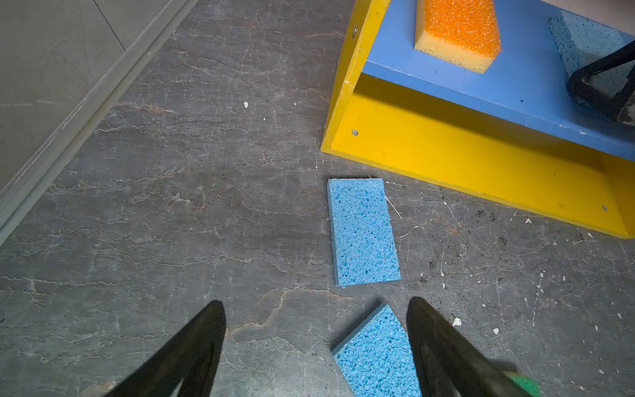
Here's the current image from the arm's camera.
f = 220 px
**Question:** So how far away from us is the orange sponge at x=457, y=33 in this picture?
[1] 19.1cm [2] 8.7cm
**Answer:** [1]

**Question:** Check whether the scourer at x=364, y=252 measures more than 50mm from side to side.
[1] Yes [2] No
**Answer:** [1]

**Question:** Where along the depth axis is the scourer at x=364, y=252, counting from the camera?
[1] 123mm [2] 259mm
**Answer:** [2]

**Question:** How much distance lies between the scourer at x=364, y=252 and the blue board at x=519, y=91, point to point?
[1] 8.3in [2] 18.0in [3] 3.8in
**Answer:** [1]

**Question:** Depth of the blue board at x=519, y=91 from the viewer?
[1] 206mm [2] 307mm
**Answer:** [1]

